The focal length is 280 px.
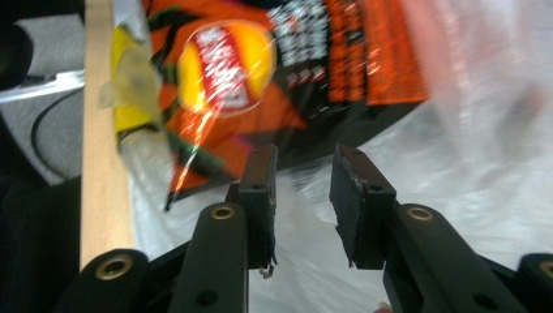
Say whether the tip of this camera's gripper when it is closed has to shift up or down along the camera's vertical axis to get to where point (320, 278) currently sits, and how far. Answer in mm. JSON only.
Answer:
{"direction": "down", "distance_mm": 53}

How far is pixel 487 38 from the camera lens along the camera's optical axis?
23.6cm

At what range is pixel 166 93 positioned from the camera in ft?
0.42

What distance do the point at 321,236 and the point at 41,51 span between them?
168.7 cm

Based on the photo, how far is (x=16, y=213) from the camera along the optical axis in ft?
0.67

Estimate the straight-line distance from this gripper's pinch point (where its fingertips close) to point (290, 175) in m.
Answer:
0.05

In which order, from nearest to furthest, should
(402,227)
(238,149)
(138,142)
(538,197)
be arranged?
(402,227)
(238,149)
(138,142)
(538,197)

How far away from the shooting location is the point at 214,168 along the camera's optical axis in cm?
10.9

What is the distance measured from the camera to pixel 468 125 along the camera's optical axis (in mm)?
185

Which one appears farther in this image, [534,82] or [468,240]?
[534,82]

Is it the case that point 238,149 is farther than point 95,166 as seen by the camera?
No

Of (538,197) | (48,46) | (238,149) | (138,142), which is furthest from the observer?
(48,46)

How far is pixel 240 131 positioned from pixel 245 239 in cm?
6.3

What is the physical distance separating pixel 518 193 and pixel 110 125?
0.897ft

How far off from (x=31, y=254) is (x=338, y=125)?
20.7cm

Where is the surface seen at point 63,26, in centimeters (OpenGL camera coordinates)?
(-106.3, 64.8, -140.6)

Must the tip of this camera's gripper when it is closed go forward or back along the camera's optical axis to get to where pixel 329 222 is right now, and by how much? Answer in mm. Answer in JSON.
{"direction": "forward", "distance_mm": 43}

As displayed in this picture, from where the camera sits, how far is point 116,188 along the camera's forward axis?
18.7 centimetres

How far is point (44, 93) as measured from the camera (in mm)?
1161

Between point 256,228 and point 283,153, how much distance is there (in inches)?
2.61

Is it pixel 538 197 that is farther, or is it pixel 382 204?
pixel 538 197

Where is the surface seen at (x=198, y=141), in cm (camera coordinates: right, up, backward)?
(-2.9, 0.6, -10.8)

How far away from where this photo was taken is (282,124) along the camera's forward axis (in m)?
0.13

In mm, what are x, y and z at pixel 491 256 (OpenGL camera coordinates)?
(108, -50, -141)

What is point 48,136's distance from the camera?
3.425 ft

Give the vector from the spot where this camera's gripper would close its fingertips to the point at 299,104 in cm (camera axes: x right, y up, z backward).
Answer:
(0.2, 3.0, -2.0)

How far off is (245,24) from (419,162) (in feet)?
0.41
